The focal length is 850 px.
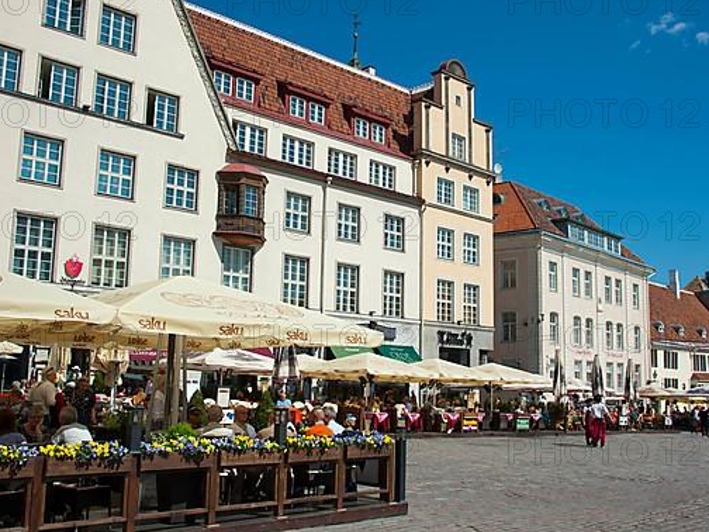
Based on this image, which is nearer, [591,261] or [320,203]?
[320,203]

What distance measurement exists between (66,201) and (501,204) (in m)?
31.4

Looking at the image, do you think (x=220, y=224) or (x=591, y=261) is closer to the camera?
(x=220, y=224)

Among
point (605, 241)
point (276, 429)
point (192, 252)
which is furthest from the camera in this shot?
point (605, 241)

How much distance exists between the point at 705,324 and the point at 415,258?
149 feet

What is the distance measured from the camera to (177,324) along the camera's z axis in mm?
10371

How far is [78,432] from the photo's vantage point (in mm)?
8820

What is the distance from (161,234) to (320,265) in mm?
7740

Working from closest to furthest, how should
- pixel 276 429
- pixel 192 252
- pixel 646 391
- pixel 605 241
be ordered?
pixel 276 429 → pixel 192 252 → pixel 646 391 → pixel 605 241

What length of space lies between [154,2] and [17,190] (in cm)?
908

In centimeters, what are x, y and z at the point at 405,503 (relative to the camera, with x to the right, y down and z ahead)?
(68, 312, 1116)

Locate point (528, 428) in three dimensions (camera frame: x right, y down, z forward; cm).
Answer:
(675, 631, 3285)

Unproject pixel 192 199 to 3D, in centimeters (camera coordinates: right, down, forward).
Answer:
(-607, -250, 3171)

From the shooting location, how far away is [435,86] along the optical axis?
43.3m

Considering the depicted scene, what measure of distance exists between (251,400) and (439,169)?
744 inches

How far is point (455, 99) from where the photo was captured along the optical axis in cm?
4323

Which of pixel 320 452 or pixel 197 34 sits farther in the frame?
pixel 197 34

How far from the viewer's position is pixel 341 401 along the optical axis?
32.1 metres

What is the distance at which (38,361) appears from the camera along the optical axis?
2790 centimetres

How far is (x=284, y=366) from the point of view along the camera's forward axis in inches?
862

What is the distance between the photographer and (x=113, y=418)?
12.7 m

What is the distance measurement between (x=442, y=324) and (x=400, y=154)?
27.8ft

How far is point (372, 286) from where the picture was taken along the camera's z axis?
37777mm
